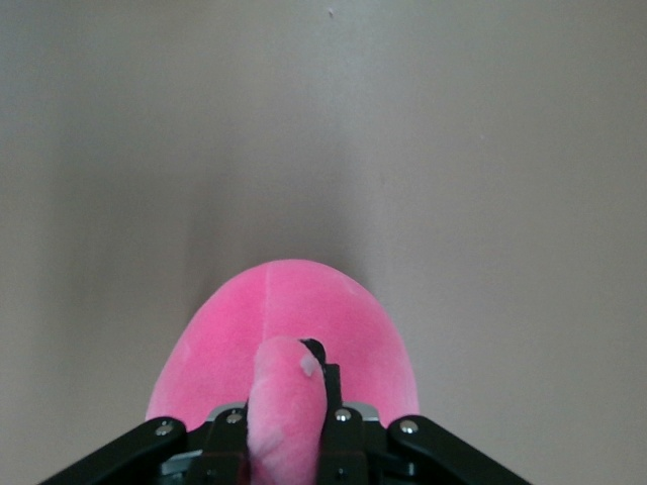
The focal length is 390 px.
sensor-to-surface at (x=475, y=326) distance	12.0 inches
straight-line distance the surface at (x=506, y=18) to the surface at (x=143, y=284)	15.6 inches
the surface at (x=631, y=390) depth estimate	11.6 inches
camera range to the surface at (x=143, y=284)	12.2 inches
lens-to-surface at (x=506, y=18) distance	14.1 inches
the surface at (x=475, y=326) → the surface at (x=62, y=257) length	13.1 inches
